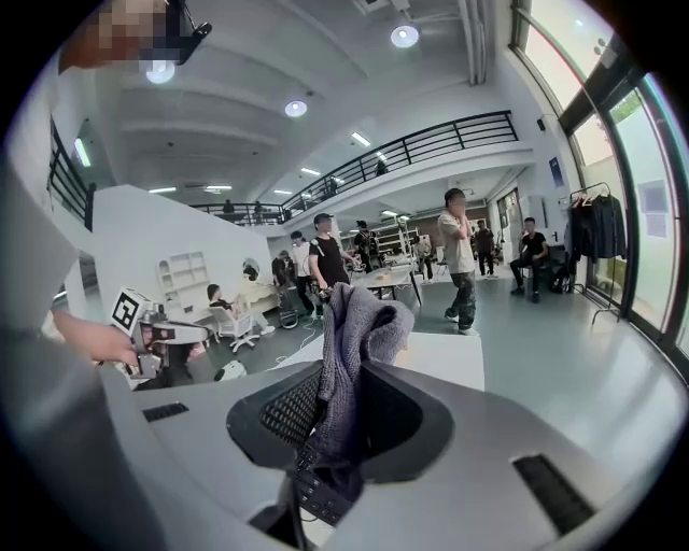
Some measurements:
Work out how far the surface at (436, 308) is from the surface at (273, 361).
2.57 metres.

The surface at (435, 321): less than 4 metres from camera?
Yes.

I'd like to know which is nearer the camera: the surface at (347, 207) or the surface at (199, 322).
The surface at (199, 322).

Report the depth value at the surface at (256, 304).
3.46 metres.

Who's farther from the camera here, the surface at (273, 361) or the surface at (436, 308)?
The surface at (436, 308).

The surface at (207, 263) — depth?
2.66 metres.

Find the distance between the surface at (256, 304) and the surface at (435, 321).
3.59 metres.

